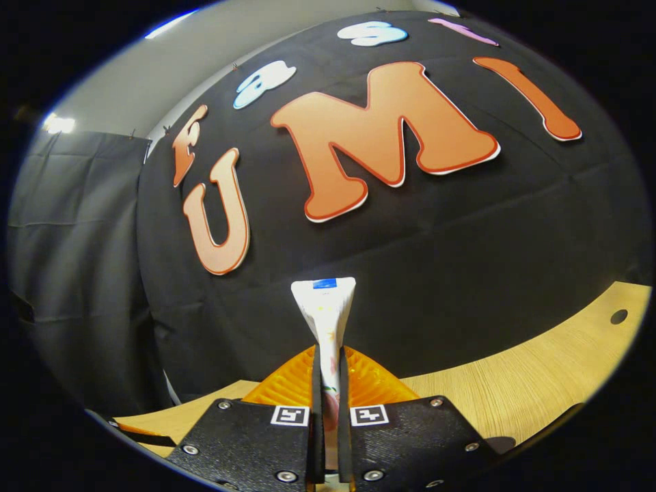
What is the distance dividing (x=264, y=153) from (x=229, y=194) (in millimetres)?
141

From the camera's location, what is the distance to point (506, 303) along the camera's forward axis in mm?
247

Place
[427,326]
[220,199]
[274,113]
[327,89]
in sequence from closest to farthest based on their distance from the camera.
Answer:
1. [427,326]
2. [327,89]
3. [274,113]
4. [220,199]

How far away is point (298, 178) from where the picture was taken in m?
0.384

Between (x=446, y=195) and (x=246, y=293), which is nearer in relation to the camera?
(x=446, y=195)

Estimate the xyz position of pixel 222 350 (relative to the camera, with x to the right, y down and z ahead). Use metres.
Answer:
(-0.310, 0.343, 0.518)

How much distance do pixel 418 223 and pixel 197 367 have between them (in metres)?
0.784

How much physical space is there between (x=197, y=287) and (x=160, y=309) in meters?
0.227

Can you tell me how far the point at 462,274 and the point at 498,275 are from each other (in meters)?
0.062

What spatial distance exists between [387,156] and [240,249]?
369 mm

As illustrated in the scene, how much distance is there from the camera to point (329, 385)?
0.287ft

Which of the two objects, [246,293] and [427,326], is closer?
[427,326]

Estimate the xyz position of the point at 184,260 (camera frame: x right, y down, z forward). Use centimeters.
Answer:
(-44.3, 4.8, 57.2)

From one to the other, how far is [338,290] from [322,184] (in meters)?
0.267

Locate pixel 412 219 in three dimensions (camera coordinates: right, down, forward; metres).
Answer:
(0.126, -0.045, 0.308)

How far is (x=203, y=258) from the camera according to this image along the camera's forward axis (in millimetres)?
531

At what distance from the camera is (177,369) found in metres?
0.522

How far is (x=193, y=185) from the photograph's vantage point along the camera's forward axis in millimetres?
552

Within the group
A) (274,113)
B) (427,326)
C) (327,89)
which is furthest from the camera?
(274,113)

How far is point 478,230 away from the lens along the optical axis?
0.867 ft

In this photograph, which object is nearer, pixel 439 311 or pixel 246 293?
pixel 439 311

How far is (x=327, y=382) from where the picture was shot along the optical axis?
0.294 ft

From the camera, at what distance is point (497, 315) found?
9.98 inches
